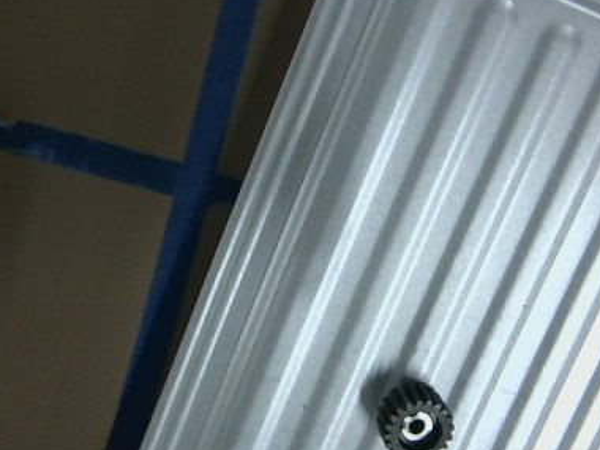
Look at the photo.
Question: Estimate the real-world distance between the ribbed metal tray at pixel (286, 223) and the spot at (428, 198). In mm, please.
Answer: 42

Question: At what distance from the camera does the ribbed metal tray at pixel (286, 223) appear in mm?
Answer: 213

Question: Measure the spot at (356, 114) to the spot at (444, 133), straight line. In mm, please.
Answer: 26

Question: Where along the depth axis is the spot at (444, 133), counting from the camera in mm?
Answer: 210

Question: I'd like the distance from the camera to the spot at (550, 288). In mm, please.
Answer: 222

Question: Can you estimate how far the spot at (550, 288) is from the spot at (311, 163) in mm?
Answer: 82

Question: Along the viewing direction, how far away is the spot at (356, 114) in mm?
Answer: 208

